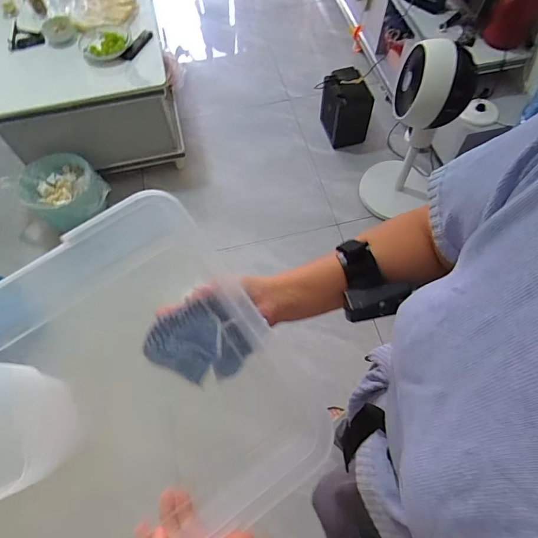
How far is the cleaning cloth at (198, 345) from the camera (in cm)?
44.0
